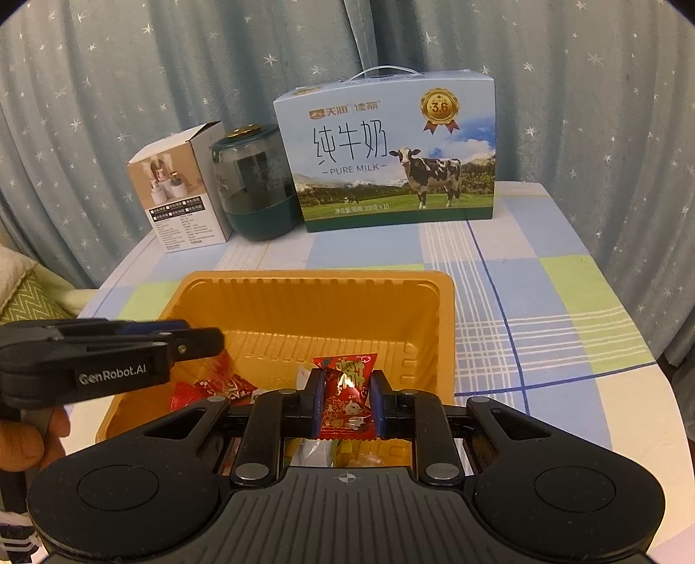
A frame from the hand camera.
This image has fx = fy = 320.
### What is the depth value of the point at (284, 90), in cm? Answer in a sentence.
The range from the camera to the point at (284, 90) is 56.0 cm.

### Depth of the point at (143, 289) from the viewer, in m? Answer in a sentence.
The camera is separated from the point at (143, 289) by 0.453 m.

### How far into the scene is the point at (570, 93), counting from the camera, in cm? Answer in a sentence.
In camera coordinates, the point at (570, 93) has a depth of 41.2 cm.

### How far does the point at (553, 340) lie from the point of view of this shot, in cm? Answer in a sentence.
Relative to the camera, the point at (553, 340) sits at a depth of 26.7 cm.

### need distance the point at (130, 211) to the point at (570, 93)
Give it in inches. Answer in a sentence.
Measured point to point, the point at (130, 211) and the point at (570, 93) are 43.4 in apart.

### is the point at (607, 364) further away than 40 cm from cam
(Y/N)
N

